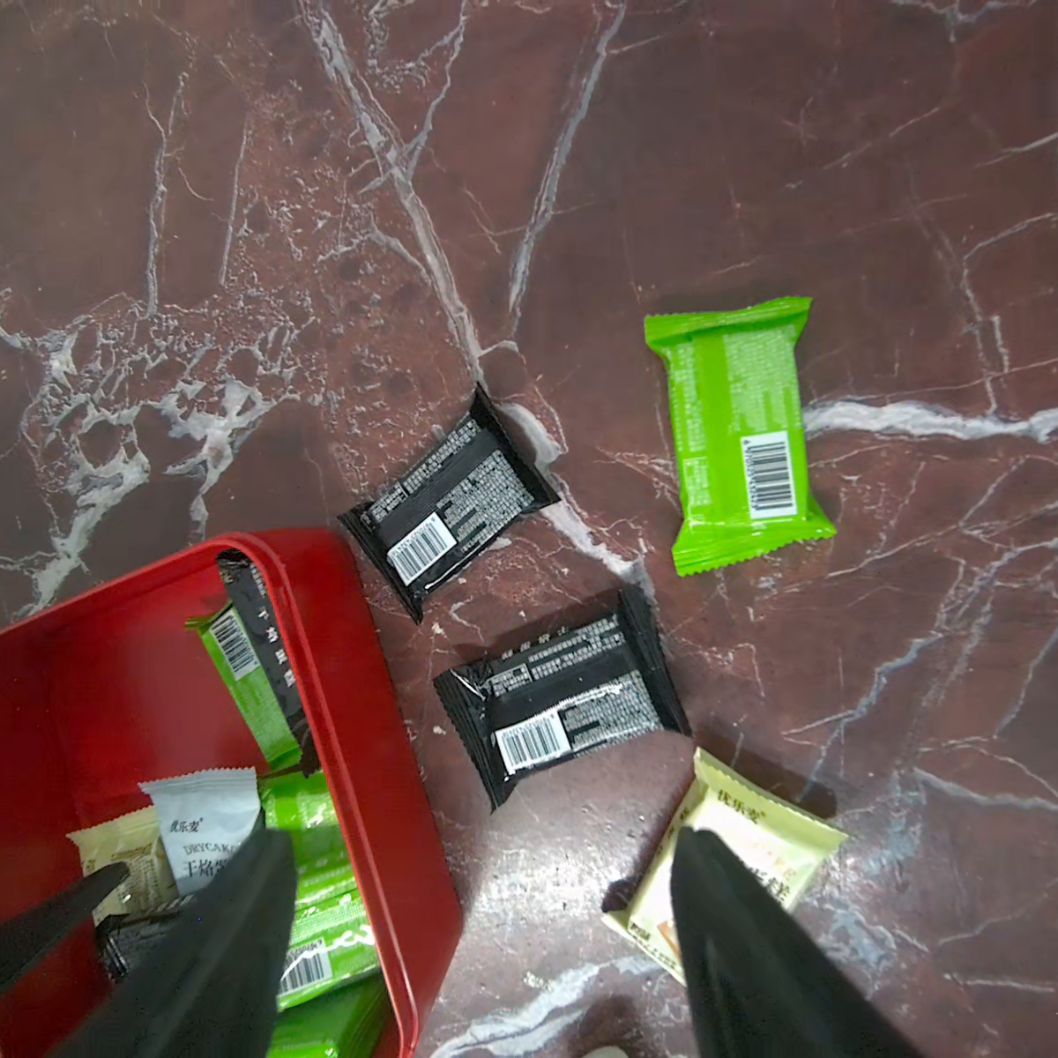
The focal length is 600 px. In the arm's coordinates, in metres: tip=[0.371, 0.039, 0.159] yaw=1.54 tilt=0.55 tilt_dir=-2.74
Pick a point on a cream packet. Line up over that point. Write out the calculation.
Cream packet: pixel (778, 839)
Spot straight below the gripper: (570, 678)
Gap right in the picture: about 0.072 m
Gap up in the picture: about -0.048 m
Picture right, in the arm's axes = (cos(yaw), sin(yaw)) = (cos(1.54), sin(1.54)) = (0.031, 1.000)
Picture up, in the arm's axes = (-sin(yaw), cos(yaw)) = (-1.000, 0.031)
Move = gap right * picture right + gap up * picture up = 0.072 * (0.031, 1.000) + (-0.048) * (-1.000, 0.031) = (0.050, 0.071) m
Goal = tip + move = (0.371, 0.039) + (0.050, 0.071) = (0.421, 0.110) m
Distance to move = sqrt(0.050^2 + 0.071^2) = 0.087 m
Lined up already (within 0.02 m)? 0.087 >= 0.02, so no
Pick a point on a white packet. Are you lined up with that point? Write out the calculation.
White packet: pixel (208, 802)
Spot straight below the gripper: (570, 678)
Gap right in the picture: about -0.151 m
Gap up in the picture: about -0.056 m
Picture right, in the arm's axes = (cos(yaw), sin(yaw)) = (cos(1.54), sin(1.54)) = (0.031, 1.000)
Picture up, in the arm's axes = (-sin(yaw), cos(yaw)) = (-1.000, 0.031)
Move = gap right * picture right + gap up * picture up = -0.151 * (0.031, 1.000) + (-0.056) * (-1.000, 0.031) = (0.051, -0.153) m
Goal = tip + move = (0.371, 0.039) + (0.051, -0.153) = (0.422, -0.114) m
Distance to move = sqrt(0.051^2 + (-0.153)^2) = 0.161 m
Lined up (within 0.02 m)? 0.161 >= 0.02, so no
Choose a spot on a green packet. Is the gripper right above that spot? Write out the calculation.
Green packet: pixel (749, 504)
Spot straight below the gripper: (570, 678)
Gap right in the picture: about 0.062 m
Gap up in the picture: about 0.060 m
Picture right, in the arm's axes = (cos(yaw), sin(yaw)) = (cos(1.54), sin(1.54)) = (0.031, 1.000)
Picture up, in the arm's axes = (-sin(yaw), cos(yaw)) = (-1.000, 0.031)
Move = gap right * picture right + gap up * picture up = 0.062 * (0.031, 1.000) + 0.060 * (-1.000, 0.031) = (-0.058, 0.064) m
Goal = tip + move = (0.371, 0.039) + (-0.058, 0.064) = (0.313, 0.103) m
Distance to move = sqrt((-0.058)^2 + 0.064^2) = 0.086 m
Lined up (within 0.02 m)? 0.086 >= 0.02, so no
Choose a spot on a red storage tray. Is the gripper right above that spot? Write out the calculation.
Red storage tray: pixel (85, 703)
Spot straight below the gripper: (570, 678)
Gap right in the picture: about -0.242 m
Gap up in the picture: about -0.028 m
Picture right, in the arm's axes = (cos(yaw), sin(yaw)) = (cos(1.54), sin(1.54)) = (0.031, 1.000)
Picture up, in the arm's axes = (-sin(yaw), cos(yaw)) = (-1.000, 0.031)
Move = gap right * picture right + gap up * picture up = -0.242 * (0.031, 1.000) + (-0.028) * (-1.000, 0.031) = (0.020, -0.243) m
Goal = tip + move = (0.371, 0.039) + (0.020, -0.243) = (0.391, -0.204) m
Distance to move = sqrt(0.020^2 + (-0.243)^2) = 0.244 m
Lined up (within 0.02 m)? 0.244 >= 0.02, so no
